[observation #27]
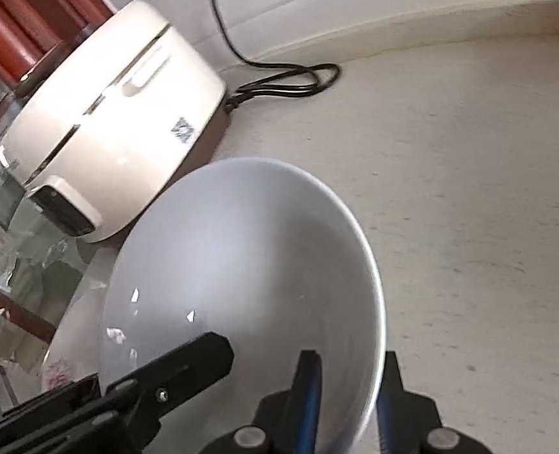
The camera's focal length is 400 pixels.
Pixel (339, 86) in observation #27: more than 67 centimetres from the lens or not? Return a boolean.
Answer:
False
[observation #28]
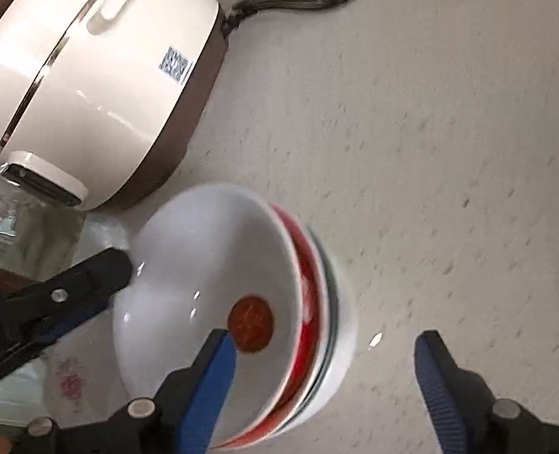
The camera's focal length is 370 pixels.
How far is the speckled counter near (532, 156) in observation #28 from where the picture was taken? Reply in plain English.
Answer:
The speckled counter near (532, 156) in observation #28 sits 16.2 centimetres from the camera.
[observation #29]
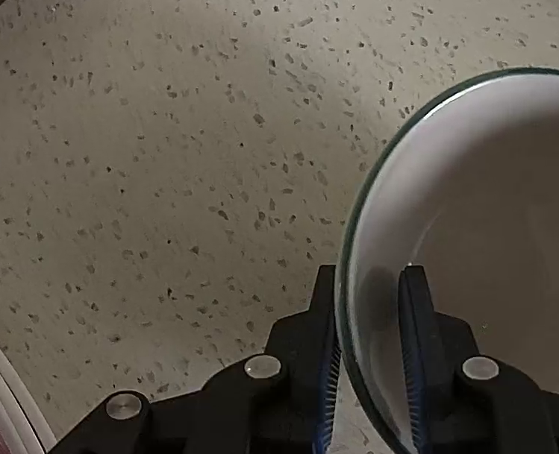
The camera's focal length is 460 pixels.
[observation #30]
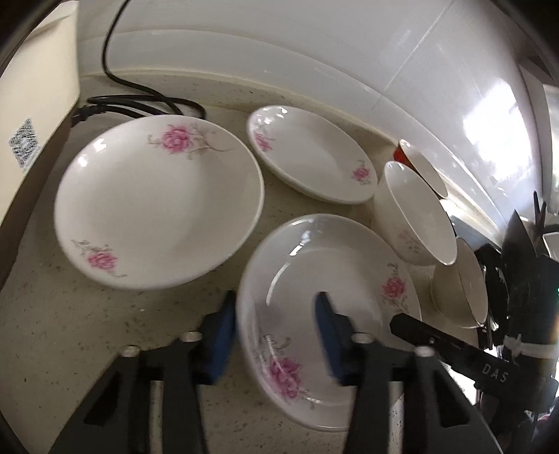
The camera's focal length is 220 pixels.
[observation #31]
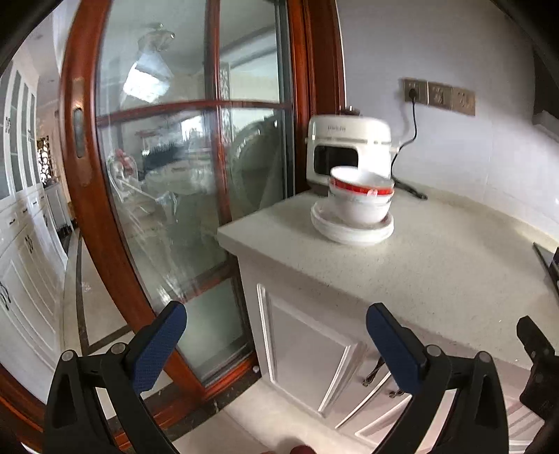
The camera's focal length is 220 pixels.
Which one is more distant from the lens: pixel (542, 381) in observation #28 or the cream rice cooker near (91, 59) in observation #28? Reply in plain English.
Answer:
Between pixel (542, 381) in observation #28 and the cream rice cooker near (91, 59) in observation #28, the object deeper in the scene is the cream rice cooker near (91, 59) in observation #28.
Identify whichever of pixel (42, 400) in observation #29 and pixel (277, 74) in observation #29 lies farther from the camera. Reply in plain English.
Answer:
Of pixel (42, 400) in observation #29 and pixel (277, 74) in observation #29, the one sitting further away is pixel (277, 74) in observation #29.
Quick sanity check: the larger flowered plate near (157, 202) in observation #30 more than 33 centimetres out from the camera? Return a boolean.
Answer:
False
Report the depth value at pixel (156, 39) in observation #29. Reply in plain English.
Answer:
Measured from the camera, pixel (156, 39) in observation #29 is 15.9 centimetres away.
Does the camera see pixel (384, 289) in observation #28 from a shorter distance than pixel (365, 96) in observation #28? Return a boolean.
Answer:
True
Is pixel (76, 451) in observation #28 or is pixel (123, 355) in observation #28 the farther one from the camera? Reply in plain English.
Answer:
Depth comparison of pixel (76, 451) in observation #28 and pixel (123, 355) in observation #28: the farther is pixel (123, 355) in observation #28.
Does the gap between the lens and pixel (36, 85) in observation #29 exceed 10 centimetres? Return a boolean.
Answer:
True
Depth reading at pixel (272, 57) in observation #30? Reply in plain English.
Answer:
The camera is separated from pixel (272, 57) in observation #30 by 18.0 centimetres.
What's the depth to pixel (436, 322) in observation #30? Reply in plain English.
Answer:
Pixel (436, 322) in observation #30 is at a depth of 18.5 centimetres.
